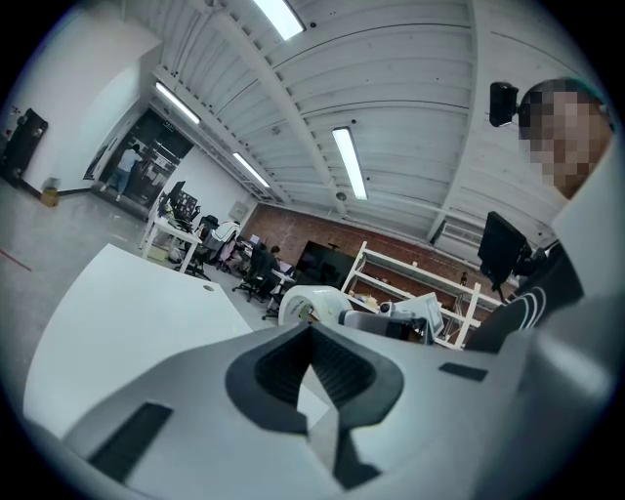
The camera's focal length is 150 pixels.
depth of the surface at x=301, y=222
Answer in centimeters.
387
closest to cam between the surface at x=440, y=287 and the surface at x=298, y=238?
surface at x=440, y=287
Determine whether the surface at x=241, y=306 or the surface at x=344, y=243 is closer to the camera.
surface at x=241, y=306
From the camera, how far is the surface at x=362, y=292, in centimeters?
258
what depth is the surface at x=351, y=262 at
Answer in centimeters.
256
